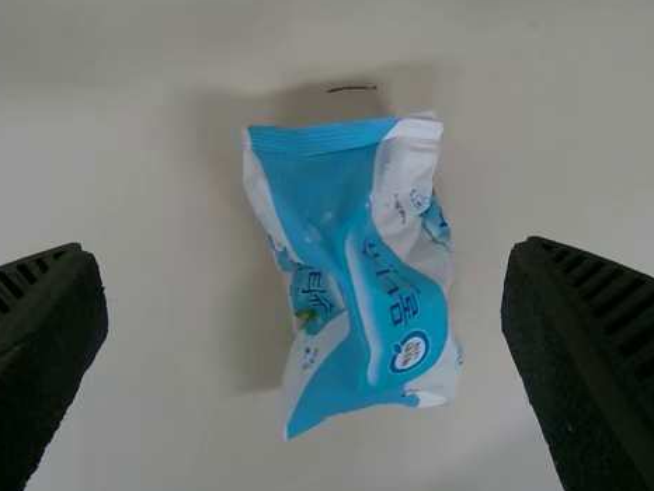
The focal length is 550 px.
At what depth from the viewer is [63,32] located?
0.226m

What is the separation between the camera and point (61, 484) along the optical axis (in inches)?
10.05

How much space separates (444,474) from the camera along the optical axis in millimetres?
293

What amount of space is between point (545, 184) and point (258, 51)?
0.158 meters

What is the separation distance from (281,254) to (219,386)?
7.9 centimetres

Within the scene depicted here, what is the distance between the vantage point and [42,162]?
232 millimetres

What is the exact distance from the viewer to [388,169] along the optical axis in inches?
8.37

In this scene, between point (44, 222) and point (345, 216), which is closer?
point (345, 216)

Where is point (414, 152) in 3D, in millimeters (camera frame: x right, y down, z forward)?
(36, -38, 219)

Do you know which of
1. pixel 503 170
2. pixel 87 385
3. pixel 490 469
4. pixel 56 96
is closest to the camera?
pixel 56 96

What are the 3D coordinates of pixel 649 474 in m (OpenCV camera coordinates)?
(0.037, 0.026, 0.063)

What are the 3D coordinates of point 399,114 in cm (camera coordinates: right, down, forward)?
(3.5, -6.3, 25.8)

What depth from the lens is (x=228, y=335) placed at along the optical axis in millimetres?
259

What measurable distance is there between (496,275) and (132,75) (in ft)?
0.653

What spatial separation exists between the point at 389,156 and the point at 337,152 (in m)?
0.021

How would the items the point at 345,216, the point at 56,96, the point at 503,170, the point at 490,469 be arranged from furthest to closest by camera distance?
the point at 490,469 > the point at 503,170 > the point at 56,96 > the point at 345,216

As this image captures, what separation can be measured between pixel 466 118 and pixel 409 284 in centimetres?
10.1

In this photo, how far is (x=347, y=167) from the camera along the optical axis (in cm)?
20.5

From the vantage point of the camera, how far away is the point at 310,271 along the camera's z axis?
0.724ft

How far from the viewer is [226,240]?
0.252 meters

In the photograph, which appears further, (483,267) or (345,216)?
(483,267)

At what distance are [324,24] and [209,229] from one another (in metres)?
0.107

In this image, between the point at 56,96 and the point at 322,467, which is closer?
the point at 56,96
